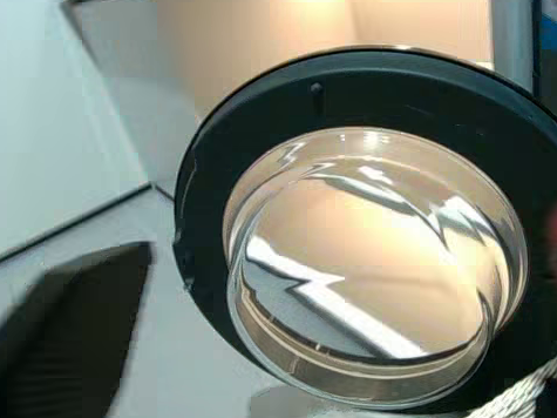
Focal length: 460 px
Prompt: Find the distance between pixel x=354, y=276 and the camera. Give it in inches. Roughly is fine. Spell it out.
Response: Seventeen inches

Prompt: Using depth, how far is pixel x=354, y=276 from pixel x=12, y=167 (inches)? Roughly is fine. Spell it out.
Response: Sixty inches

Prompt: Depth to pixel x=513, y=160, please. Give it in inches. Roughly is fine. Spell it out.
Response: Fourteen inches

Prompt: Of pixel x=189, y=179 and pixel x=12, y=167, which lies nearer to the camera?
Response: Pixel x=189, y=179

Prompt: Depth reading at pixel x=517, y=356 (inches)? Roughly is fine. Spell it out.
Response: Seventeen inches

